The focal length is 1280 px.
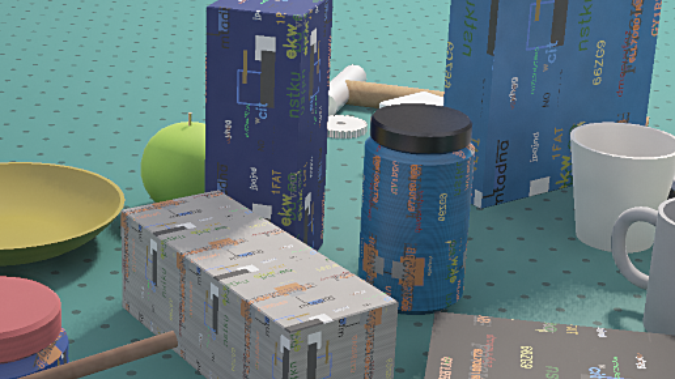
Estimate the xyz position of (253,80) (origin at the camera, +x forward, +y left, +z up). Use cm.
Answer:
(84.7, 5.6, 7.2)

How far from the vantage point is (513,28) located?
99.7 cm

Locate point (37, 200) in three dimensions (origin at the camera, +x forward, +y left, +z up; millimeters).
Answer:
(992, 232, -9)

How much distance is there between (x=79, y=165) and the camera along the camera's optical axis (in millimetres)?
1098

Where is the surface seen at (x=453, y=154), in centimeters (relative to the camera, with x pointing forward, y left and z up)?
(82.1, -7.5, 2.2)

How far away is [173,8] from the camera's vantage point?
164.9cm

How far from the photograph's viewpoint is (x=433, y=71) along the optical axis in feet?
4.671

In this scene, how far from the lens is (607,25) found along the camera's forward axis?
1060mm

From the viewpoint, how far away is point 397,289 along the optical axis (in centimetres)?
84.6

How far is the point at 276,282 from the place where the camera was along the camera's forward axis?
0.732m

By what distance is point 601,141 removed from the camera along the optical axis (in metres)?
1.006

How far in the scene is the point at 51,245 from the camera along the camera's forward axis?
868 millimetres

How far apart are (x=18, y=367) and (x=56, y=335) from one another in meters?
0.024
